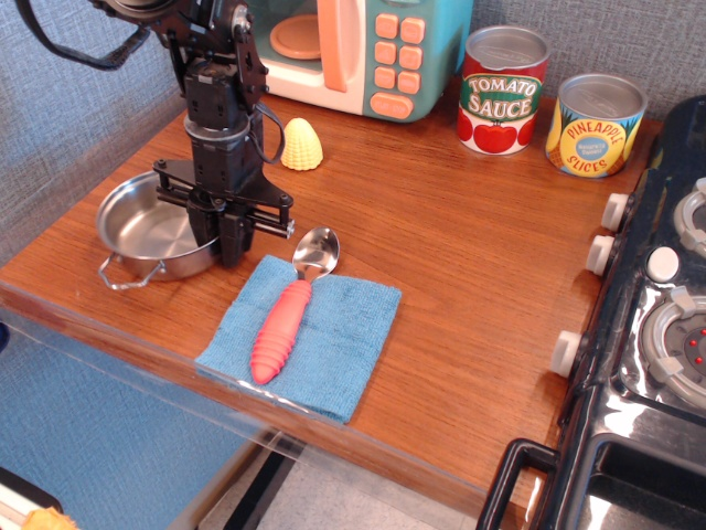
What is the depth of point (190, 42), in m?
0.36
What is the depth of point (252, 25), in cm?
38.3
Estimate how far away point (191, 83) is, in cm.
39.4
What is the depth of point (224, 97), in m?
0.40
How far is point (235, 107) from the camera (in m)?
0.41
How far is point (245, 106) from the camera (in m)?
0.41
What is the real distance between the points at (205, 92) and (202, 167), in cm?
5.4
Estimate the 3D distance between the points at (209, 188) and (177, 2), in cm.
15.8
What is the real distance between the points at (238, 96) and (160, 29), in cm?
6.9
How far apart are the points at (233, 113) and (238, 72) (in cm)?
2.9
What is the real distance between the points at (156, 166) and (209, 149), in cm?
5.6
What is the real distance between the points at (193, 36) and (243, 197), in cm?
11.5
